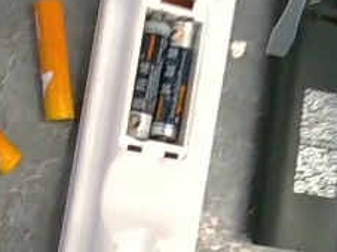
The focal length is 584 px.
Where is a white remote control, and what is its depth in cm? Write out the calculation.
Position in the image: (134, 176)
Endpoints: (82, 112), (212, 134)
Span in pixels = sqrt((212 - 82)^2 + (134 - 112)^2) = 132 px
Physical span: about 4.8 cm
Depth = focal length * physical span / span in pixels = 584 * 4.8 / 132 = 21.2 cm
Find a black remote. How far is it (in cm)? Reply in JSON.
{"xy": [321, 129], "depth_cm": 22.6}
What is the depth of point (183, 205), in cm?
21.0
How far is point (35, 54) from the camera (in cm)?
21.3
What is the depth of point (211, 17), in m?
0.211
